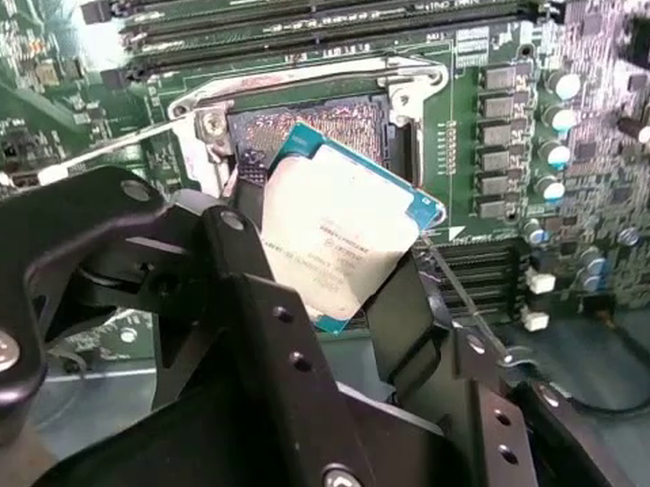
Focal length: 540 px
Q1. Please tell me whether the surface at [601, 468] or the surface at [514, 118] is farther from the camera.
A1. the surface at [514, 118]

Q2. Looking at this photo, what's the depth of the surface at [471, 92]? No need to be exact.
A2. 20 centimeters

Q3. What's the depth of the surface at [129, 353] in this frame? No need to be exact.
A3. 26 centimeters

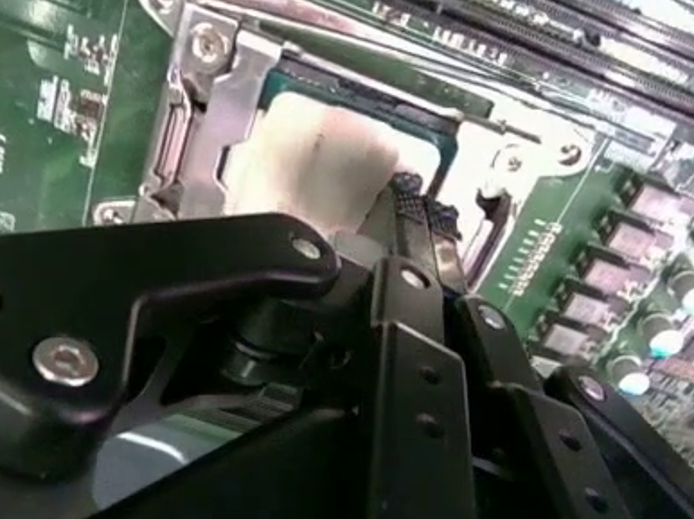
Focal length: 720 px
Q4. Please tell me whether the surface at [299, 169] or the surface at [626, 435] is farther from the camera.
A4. the surface at [299, 169]

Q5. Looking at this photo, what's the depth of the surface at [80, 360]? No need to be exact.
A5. 7 centimeters

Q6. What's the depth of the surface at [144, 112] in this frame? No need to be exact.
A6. 16 centimeters

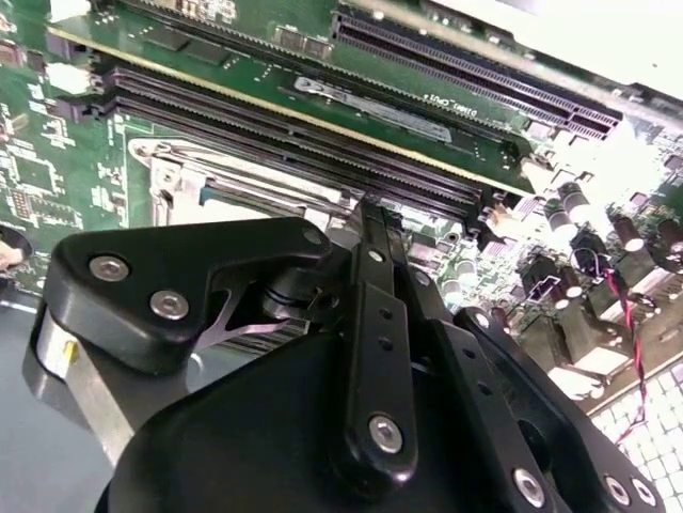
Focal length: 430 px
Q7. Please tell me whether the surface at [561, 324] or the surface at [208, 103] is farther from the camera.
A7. the surface at [561, 324]

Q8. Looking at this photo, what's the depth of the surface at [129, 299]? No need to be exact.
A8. 7 centimeters

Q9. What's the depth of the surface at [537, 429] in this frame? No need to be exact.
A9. 9 centimeters

